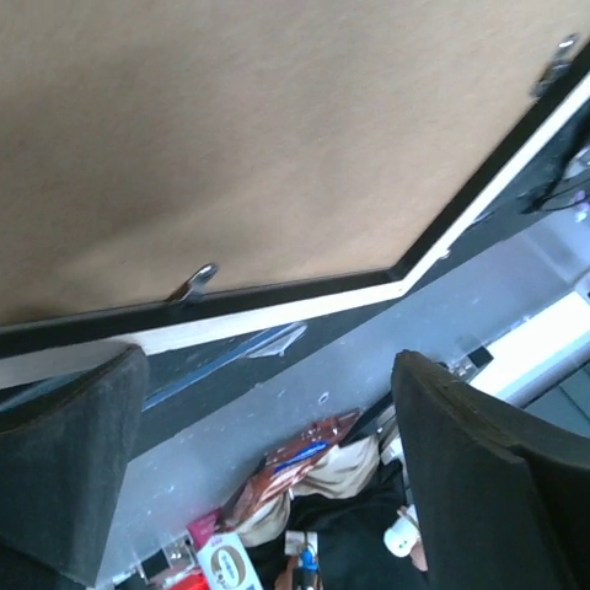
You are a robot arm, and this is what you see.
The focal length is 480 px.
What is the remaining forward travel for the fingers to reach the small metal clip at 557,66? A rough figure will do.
9 centimeters
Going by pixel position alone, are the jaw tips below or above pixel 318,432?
Above
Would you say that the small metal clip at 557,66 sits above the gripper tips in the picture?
Yes
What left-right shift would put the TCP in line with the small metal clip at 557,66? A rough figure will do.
Right 10 centimeters
